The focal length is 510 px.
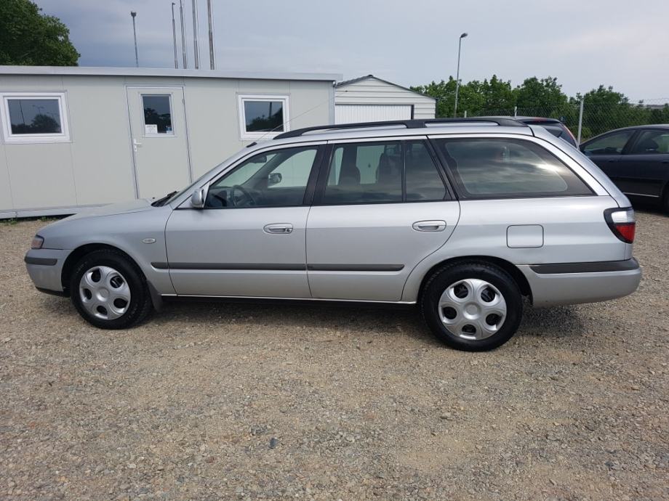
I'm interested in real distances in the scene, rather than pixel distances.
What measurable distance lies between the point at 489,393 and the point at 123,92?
29.7 feet

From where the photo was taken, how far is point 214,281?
162 inches

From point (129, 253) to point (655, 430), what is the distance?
383 centimetres

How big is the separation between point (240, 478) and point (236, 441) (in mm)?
303

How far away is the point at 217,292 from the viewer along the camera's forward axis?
13.7 ft

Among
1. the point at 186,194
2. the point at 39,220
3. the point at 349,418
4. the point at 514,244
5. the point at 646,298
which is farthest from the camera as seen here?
the point at 39,220

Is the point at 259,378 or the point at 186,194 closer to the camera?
the point at 259,378

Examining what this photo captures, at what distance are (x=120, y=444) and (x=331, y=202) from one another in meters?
2.14

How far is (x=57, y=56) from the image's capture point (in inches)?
1209

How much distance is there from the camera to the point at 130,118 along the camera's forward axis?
9.83 metres

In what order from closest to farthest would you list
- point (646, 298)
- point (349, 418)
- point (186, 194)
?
1. point (349, 418)
2. point (186, 194)
3. point (646, 298)

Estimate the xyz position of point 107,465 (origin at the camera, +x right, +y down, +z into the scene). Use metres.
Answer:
(-1.16, 1.10, 2.62)

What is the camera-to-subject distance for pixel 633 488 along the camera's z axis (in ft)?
7.83

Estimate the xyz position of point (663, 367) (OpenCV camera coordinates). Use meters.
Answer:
(2.29, 0.81, 3.57)

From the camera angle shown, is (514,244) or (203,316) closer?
(514,244)

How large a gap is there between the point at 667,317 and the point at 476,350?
1.97 meters

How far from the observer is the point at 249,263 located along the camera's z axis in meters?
4.01

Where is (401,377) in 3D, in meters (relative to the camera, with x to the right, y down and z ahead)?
(0.46, 0.86, 3.49)

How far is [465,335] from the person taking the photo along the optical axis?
3.79m

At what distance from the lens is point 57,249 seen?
4.30 meters

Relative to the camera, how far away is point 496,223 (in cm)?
358

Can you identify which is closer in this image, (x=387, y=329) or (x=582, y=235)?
(x=582, y=235)

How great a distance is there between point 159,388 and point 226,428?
732mm
